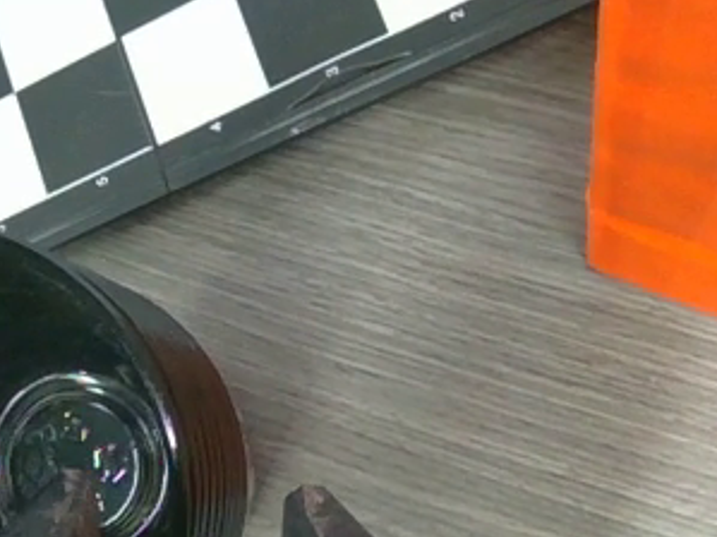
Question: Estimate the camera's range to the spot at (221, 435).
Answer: Looking through the camera, the spot at (221, 435) is about 18.1 centimetres away.

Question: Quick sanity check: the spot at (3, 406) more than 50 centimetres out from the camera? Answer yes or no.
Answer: no

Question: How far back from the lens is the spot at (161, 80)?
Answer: Measured from the camera, the spot at (161, 80) is 30.1 centimetres away.

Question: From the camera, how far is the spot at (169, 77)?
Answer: In this image, the depth of the spot at (169, 77) is roughly 30.0 centimetres.

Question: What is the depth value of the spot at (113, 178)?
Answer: The distance from the camera to the spot at (113, 178) is 29.8 centimetres.

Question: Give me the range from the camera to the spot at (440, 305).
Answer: Looking through the camera, the spot at (440, 305) is about 29.4 centimetres away.

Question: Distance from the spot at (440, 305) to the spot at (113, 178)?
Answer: The spot at (113, 178) and the spot at (440, 305) sit about 10.0 centimetres from each other.

